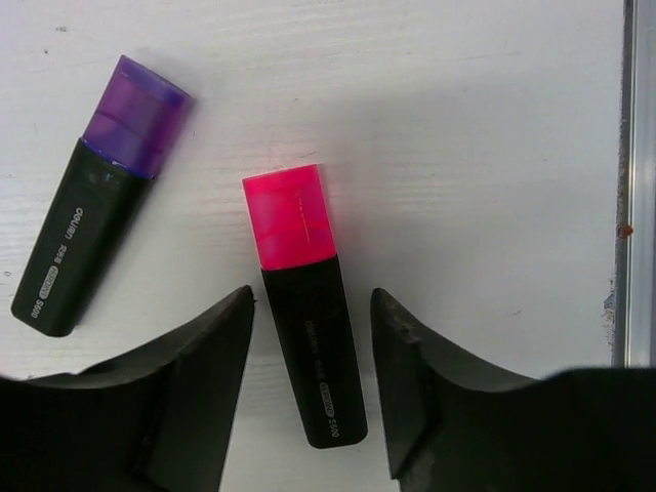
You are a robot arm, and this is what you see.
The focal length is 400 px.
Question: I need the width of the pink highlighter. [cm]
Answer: 2.6

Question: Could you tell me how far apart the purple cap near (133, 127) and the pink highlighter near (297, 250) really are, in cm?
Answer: 6.7

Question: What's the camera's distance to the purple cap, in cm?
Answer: 13.1

